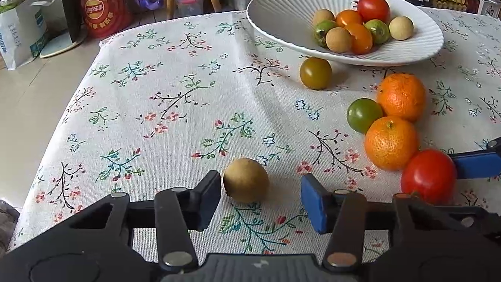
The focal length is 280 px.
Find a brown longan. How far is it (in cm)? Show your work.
Location: (245, 179)
Opposite edges: (246, 158), (246, 204)
Apparent span = 204 − 158 = 46 px
Real span ≈ 2.6 cm
Depth = focal length × real span / apparent span = 280 × 2.6 / 46 = 15.8 cm
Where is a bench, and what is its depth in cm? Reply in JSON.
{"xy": [156, 120], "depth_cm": 21.3}
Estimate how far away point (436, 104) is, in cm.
21.2
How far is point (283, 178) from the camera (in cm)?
17.0
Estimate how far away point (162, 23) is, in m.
0.35
